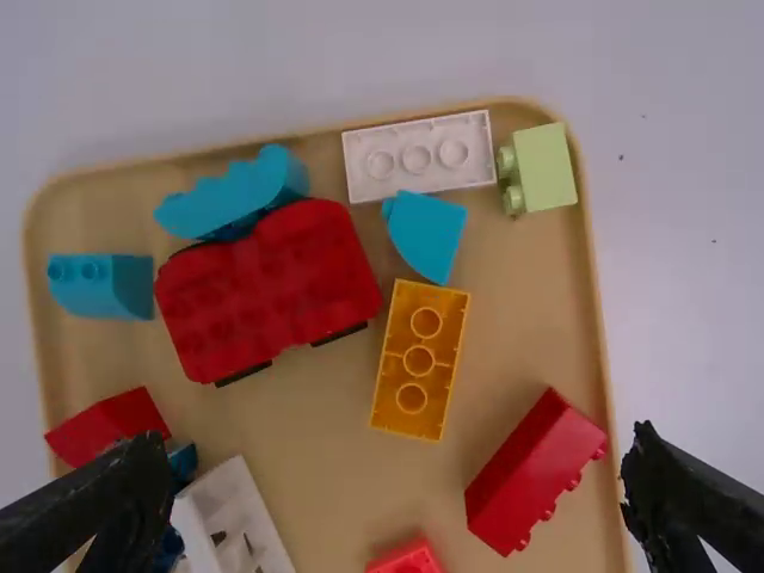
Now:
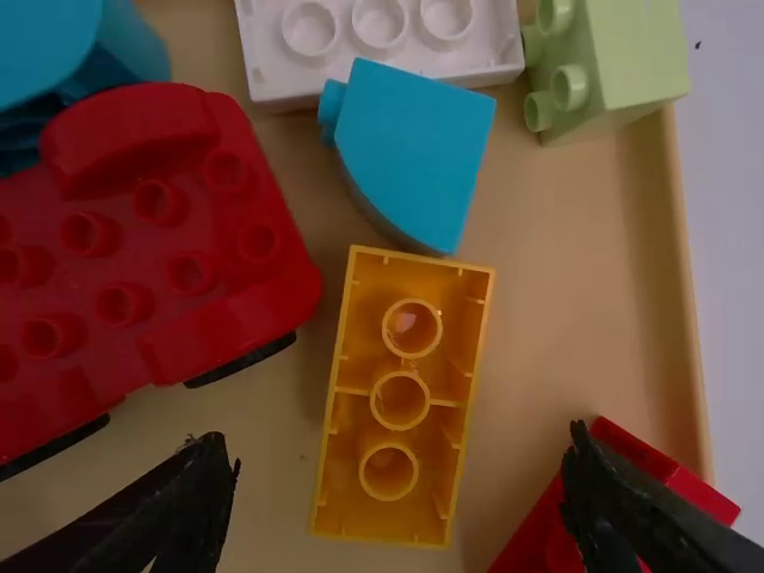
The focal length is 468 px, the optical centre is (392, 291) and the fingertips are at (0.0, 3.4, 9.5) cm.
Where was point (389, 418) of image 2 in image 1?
[413, 370]
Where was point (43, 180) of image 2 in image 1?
[253, 244]
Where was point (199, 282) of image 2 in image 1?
[320, 295]
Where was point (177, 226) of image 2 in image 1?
[311, 268]
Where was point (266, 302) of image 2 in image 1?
[352, 306]
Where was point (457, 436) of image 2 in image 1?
[449, 382]
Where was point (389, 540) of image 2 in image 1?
[411, 434]
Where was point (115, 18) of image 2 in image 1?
[291, 172]
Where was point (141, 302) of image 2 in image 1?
[292, 304]
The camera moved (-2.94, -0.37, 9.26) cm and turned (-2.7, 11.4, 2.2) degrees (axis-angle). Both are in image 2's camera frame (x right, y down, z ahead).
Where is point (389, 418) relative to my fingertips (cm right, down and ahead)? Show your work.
In image 1: (413, 370)
Lens distortion: small
With the camera's turn undone = (413, 370) rotated by (2.7, -11.4, -2.2) degrees = (322, 349)
Shift in y = 349 - 418 = -69 px
Pixels from centre = 349 - 291 = 58 px
Depth = (focal length * move down - pixels from centre * move ahead) / shift = (468 * (-0.37) - 58 * 9.26) / (-69) = (-173.16 - 537.08) / (-69) = -710.24 / (-69) = 10.3 cm
Right of the camera = (x - centre x) * depth / focal length = (389 - 392) * 10.3 / 468 = -0.1 cm
Down from the camera = (y - centre y) * depth / focal length = (418 - 291) * 10.3 / 468 = 2.8 cm
Offset = (right, down, depth) - fingertips = (-0.1, 2.8, 10.3) - (0.0, 3.4, 9.5) = (-0.1, -0.6, 0.8) cm
Between the fingers? maybe
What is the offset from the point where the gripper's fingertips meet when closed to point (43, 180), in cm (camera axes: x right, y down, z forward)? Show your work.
In image 1: (253, 244)
Lens distortion: small
With the camera's turn undone = (253, 244) rotated by (2.7, -11.4, -2.2) degrees = (140, 224)
Shift in x = 140 - 43 = 97 px
Pixels from centre = 140 - 392 = -252 px
Depth = (focal length * move right - pixels from centre * move ahead) / shift = (468 * (-2.94) - (-252) * 9.26) / 97 = (-1375.92 - (-2333.52)) / 97 = 957.6 / 97 = 9.9 cm
Right of the camera = (x - centre x) * depth / focal length = (43 - 392) * 9.9 / 468 = -7.4 cm
Down from the camera = (y - centre y) * depth / focal length = (180 - 291) * 9.9 / 468 = -2.3 cm
Offset = (right, down, depth) - fingertips = (-7.4, -2.3, 9.9) - (0.0, 3.4, 9.5) = (-7.4, -5.7, 0.4) cm
Between the fingers? no
